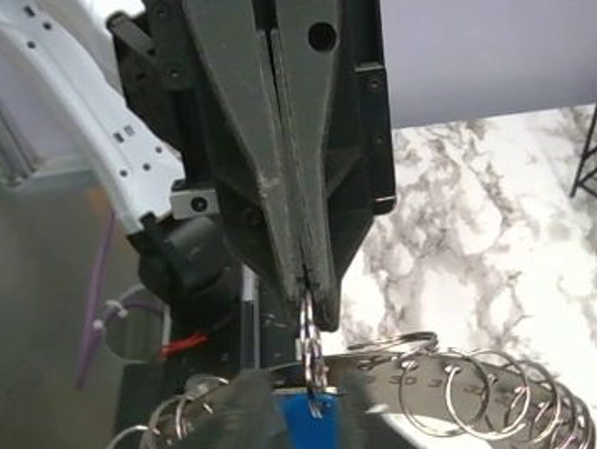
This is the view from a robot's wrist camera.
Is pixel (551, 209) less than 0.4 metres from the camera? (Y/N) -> N
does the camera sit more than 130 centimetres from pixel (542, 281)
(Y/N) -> N
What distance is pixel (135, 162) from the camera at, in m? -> 0.518 metres
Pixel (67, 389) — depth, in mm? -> 601 millimetres
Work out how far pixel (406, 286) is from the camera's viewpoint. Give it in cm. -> 63.5 centimetres
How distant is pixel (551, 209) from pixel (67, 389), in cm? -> 51.4 centimetres
